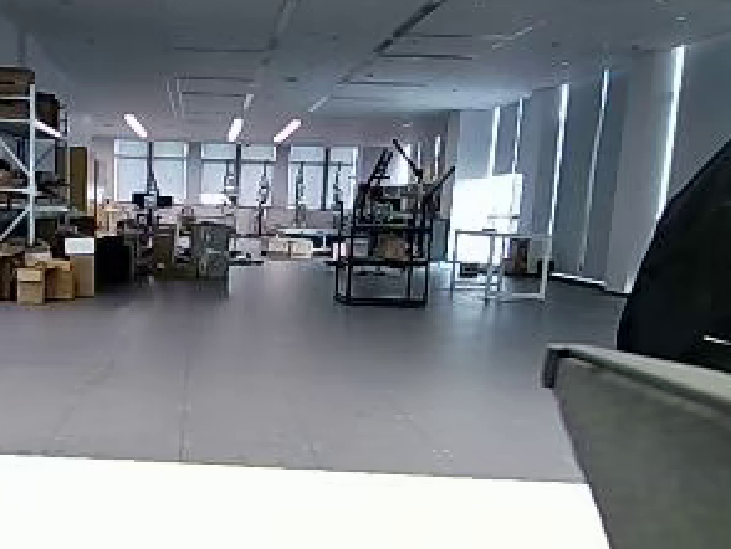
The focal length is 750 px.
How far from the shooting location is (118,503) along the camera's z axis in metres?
0.367

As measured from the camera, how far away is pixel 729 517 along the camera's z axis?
0.074 metres

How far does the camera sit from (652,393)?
0.274 ft

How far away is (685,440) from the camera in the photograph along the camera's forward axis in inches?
3.10
